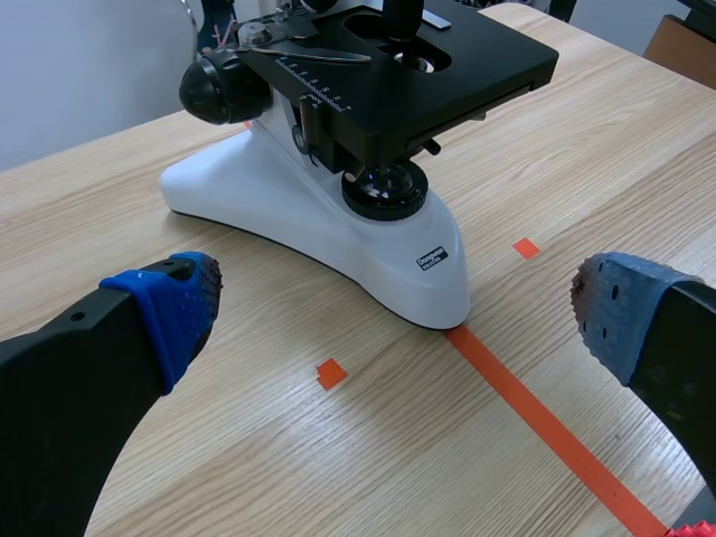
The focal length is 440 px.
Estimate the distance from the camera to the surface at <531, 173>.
47.1 centimetres.
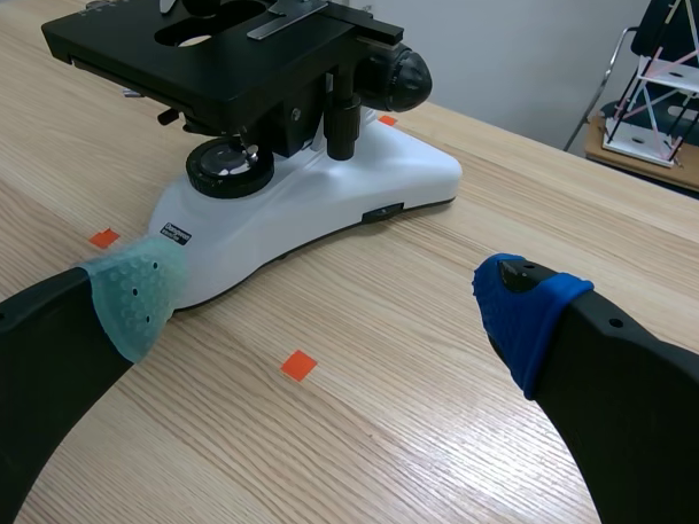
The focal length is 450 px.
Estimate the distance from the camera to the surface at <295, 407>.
30.6 centimetres.
